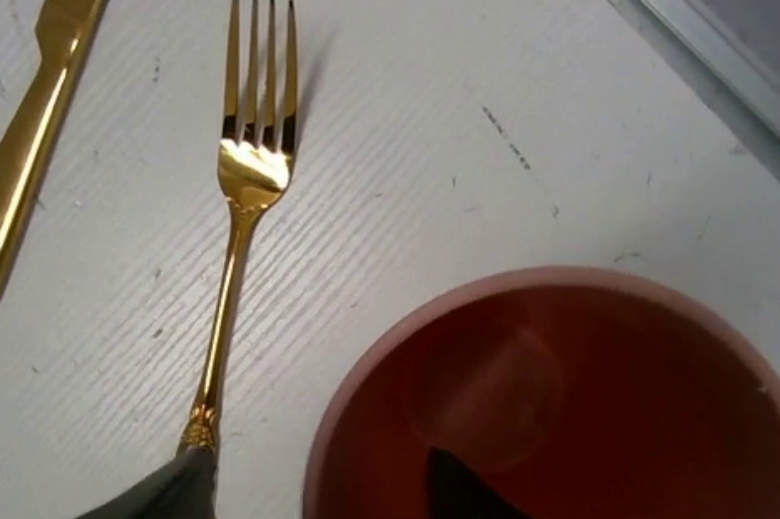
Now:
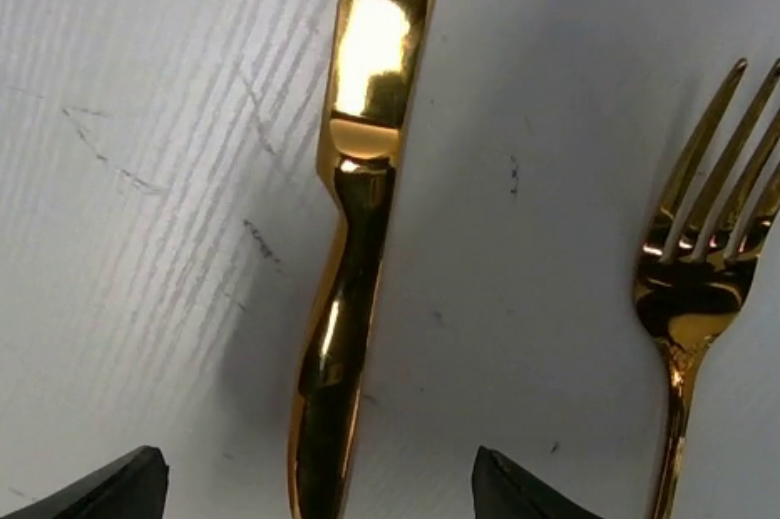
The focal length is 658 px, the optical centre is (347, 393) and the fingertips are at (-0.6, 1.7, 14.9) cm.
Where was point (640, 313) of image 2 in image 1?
[219, 179]
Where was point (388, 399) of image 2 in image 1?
[54, 208]
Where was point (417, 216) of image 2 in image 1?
[95, 83]
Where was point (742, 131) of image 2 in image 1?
[253, 46]
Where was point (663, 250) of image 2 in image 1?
[233, 132]
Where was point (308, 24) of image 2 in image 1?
out of view
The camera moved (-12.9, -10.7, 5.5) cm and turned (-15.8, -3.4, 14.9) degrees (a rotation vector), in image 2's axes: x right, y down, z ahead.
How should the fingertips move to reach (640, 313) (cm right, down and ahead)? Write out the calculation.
In image 1: (219, 179)
Lens distortion: small
Corrected for the turn = (219, 179) rotated by (15.8, 3.4, -14.9) degrees = (163, 2)
Disparity in x = 163 − 640 = -477 px
Pixels from centre = 163 − 347 = -184 px
Depth = (focal length × move right − pixels from centre × move ahead) / disparity = (658 × (-12.9) − (-184) × 5.5) / (-477) = (-8488.2 − (-1012)) / (-477) = -7476.2 / (-477) = 15.7 cm
Right of the camera = (x − centre x) × depth / focal length = (640 − 347) × 15.7 / 658 = 7.0 cm
Down from the camera = (y − centre y) × depth / focal length = (313 − 393) × 15.7 / 658 = -1.9 cm
Offset = (right, down, depth) − fingertips = (7.0, -1.9, 15.7) − (-0.6, 1.7, 14.9) = (7.6, -3.6, 0.8) cm
Between the fingers? no
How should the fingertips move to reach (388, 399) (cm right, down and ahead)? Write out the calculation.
In image 1: (54, 208)
Lens distortion: small
Corrected for the turn = (54, 208) rotated by (15.8, 3.4, -14.9) degrees = (6, 89)
Disparity in x = 6 − 388 = -382 px
Pixels from centre = 6 − 347 = -341 px
Depth = (focal length × move right − pixels from centre × move ahead) / disparity = (658 × (-12.9) − (-341) × 5.5) / (-382) = (-8488.2 − (-1875.5)) / (-382) = -6612.7 / (-382) = 17.3 cm
Right of the camera = (x − centre x) × depth / focal length = (388 − 347) × 17.3 / 658 = 1.1 cm
Down from the camera = (y − centre y) × depth / focal length = (399 − 393) × 17.3 / 658 = 0.2 cm
Offset = (right, down, depth) − fingertips = (1.1, 0.2, 17.3) − (-0.6, 1.7, 14.9) = (1.7, -1.5, 2.4) cm
Between the fingers? no
